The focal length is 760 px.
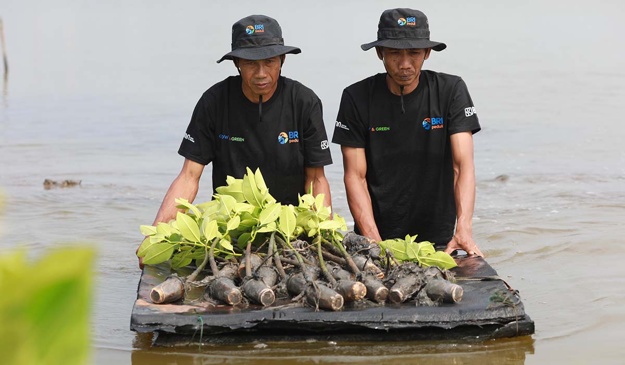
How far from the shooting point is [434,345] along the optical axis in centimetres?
373

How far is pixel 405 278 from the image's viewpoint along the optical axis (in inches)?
147

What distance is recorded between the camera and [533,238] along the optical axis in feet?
24.9

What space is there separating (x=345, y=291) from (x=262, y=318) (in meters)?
0.42

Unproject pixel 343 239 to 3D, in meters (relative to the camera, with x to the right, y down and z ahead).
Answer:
(0.18, 0.33, 4.43)

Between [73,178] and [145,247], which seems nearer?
[145,247]

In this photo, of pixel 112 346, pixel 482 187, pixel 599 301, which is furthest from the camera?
pixel 482 187

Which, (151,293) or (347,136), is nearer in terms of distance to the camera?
(151,293)

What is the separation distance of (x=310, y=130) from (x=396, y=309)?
162cm

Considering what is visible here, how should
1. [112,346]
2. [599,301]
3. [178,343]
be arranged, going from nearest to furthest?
[178,343]
[112,346]
[599,301]

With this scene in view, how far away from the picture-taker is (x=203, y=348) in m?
3.67

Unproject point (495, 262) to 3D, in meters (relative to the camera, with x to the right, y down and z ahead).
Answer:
(1.61, 0.70, 6.71)

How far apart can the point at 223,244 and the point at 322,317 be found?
87cm

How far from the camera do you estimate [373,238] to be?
15.5 feet

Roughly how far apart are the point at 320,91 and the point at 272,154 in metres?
14.8

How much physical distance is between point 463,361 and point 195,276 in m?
1.41

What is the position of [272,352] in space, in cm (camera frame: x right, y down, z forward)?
(-20, 83, 373)

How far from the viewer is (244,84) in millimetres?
4801

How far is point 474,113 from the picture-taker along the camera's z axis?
4828mm

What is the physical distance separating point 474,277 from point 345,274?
29.7 inches

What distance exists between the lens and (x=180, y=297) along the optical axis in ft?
12.3

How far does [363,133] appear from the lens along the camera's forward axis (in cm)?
495

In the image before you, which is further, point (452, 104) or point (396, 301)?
point (452, 104)
